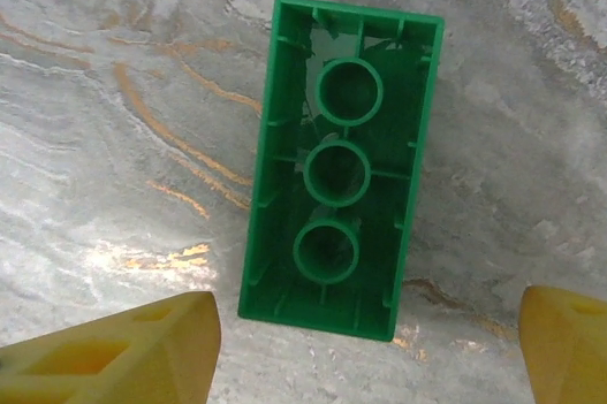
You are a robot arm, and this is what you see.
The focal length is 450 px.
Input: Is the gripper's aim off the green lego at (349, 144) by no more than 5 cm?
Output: yes
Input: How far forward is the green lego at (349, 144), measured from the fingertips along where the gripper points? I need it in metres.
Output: 0.009 m along the approach axis.
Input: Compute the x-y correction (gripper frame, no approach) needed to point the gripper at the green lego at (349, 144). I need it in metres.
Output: You'd move 0.004 m to the left and 0.034 m up.
